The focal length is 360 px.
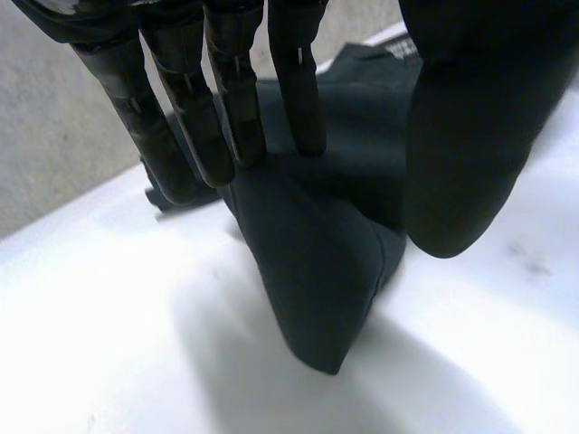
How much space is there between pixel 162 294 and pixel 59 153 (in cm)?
50.8

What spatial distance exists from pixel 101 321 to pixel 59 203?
487 millimetres

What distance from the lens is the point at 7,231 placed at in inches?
24.34

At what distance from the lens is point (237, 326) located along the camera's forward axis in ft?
0.700

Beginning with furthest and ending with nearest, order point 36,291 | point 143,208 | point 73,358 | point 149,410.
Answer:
1. point 143,208
2. point 36,291
3. point 73,358
4. point 149,410

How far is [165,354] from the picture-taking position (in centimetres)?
21.3

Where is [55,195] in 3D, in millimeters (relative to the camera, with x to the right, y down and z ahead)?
(-426, -44, 639)

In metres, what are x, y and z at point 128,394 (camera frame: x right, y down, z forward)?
(-0.090, 0.098, 0.197)

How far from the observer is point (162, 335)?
22.7cm

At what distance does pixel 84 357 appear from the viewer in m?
0.234

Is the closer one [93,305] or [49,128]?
[93,305]

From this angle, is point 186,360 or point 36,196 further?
point 36,196

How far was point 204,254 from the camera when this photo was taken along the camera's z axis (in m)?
0.291

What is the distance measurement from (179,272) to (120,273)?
7.2 cm

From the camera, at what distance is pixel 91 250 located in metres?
0.389

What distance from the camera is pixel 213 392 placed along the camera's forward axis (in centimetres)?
18.2

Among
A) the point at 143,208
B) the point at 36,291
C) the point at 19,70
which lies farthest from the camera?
the point at 19,70

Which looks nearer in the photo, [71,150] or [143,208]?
[143,208]

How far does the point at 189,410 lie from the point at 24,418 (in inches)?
4.45

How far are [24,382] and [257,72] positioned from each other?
2.261 ft

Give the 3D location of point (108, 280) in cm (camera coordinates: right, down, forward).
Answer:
(-16.2, 5.4, 31.3)

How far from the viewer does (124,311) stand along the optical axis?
0.263 metres

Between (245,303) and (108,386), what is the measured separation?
9.2cm
